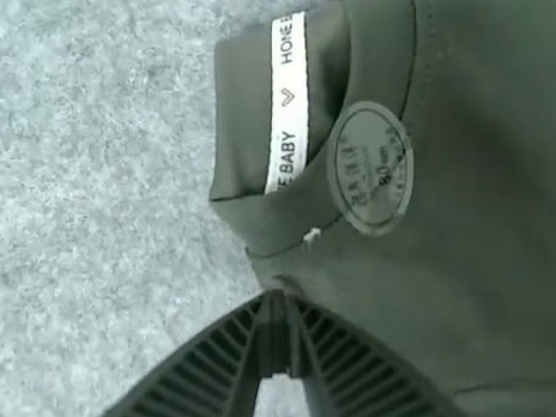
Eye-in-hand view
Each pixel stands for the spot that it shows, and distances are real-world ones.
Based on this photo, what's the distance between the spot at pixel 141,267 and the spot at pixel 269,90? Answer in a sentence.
They're about 3.0 inches apart.
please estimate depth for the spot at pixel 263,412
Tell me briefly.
Looks like 7.3 inches.
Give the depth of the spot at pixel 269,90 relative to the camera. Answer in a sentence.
It's about 6.5 inches away.
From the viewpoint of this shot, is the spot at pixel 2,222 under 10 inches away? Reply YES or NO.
YES
